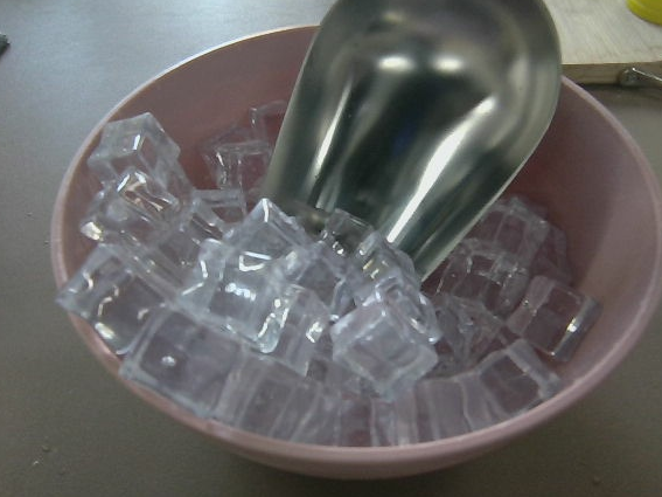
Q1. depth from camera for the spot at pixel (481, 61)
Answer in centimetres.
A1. 19.3 cm.

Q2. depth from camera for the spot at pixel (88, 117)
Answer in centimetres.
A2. 37.1 cm.

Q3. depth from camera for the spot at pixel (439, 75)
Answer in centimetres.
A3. 19.6 cm.

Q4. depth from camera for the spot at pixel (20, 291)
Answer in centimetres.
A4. 27.9 cm.

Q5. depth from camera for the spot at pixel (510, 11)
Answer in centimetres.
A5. 18.8 cm.

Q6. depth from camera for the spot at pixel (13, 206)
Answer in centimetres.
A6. 31.9 cm.

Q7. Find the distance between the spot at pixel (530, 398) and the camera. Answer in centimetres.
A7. 14.9 cm.

